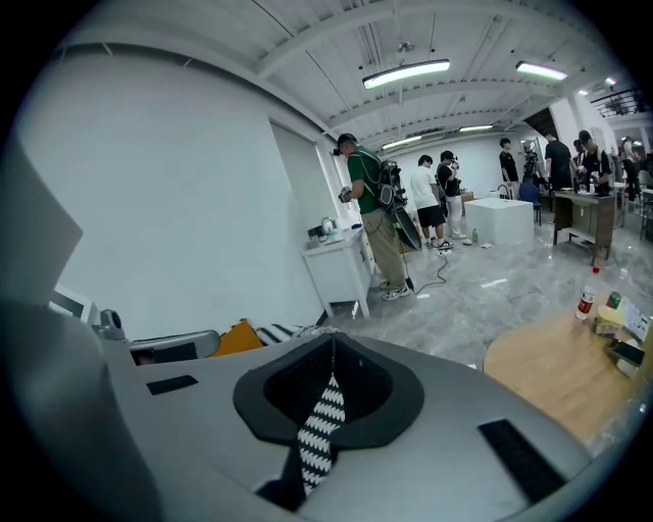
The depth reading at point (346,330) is 1.4 m.
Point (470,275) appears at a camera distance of 1.4 m.
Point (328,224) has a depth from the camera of 1.8 m.
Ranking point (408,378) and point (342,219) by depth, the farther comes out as point (342,219).
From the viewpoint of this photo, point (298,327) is 0.7 m away.
